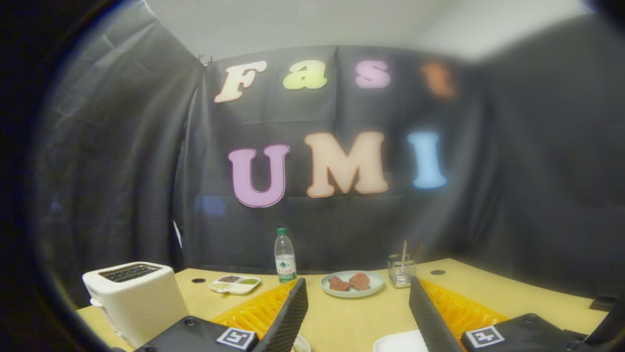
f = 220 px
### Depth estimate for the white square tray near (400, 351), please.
Roughly 0.245 m

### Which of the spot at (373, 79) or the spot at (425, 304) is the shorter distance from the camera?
The spot at (425, 304)

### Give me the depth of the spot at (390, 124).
Roughly 1.010 m

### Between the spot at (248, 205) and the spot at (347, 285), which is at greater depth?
The spot at (248, 205)

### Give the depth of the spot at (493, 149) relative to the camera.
Roughly 0.898 m

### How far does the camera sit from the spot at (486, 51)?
Roughly 0.950 m

